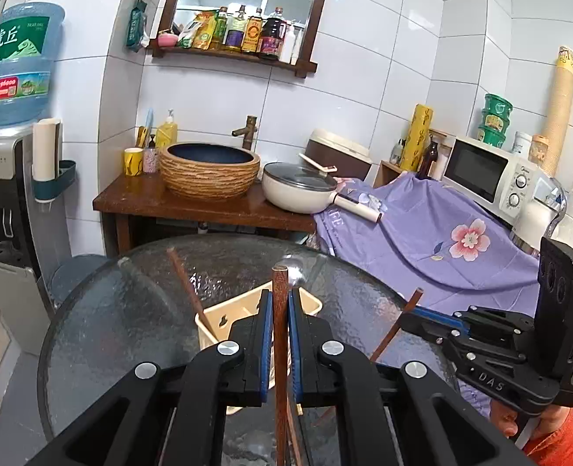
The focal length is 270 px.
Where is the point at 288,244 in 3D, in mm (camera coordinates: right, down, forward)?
(4, 33, 769)

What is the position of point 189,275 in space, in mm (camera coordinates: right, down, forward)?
(-210, 93, 551)

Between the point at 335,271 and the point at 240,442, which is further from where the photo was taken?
the point at 335,271

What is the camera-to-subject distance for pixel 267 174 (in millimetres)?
938

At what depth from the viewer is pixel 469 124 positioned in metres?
0.98

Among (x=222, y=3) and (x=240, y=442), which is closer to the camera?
(x=240, y=442)

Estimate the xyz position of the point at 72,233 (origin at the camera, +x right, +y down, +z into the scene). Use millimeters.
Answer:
(-849, 7, 817)

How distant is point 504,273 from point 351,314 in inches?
21.88

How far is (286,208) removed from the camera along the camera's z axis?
958 mm

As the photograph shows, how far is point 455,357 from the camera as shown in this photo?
0.15 m

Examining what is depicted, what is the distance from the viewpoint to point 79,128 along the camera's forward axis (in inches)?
25.72

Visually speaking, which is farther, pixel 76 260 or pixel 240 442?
pixel 76 260

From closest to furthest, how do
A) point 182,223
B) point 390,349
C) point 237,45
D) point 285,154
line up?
point 390,349
point 237,45
point 182,223
point 285,154

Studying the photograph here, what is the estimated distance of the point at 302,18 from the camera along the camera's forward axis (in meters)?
0.96

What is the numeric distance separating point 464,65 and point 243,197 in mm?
1294

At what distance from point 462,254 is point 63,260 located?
1.49 m

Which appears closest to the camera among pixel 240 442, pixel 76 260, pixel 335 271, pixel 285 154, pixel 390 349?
pixel 240 442

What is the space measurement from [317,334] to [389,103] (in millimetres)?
1466

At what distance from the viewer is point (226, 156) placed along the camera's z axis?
110.9 centimetres

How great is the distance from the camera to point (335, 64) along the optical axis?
1097 mm

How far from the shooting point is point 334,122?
1.25 meters

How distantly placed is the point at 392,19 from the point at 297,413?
1629 mm

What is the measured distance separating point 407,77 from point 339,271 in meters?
1.19
